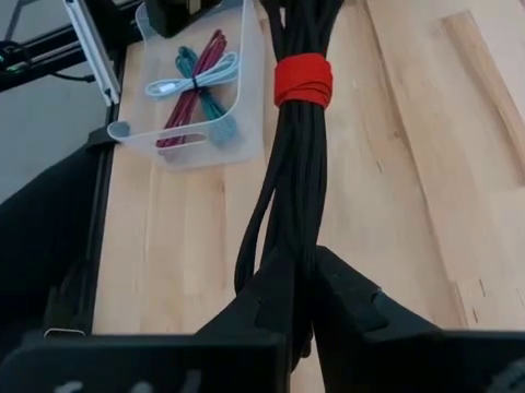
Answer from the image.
the red strap width estimate = 2 cm
depth reading for the red strap = 11 cm
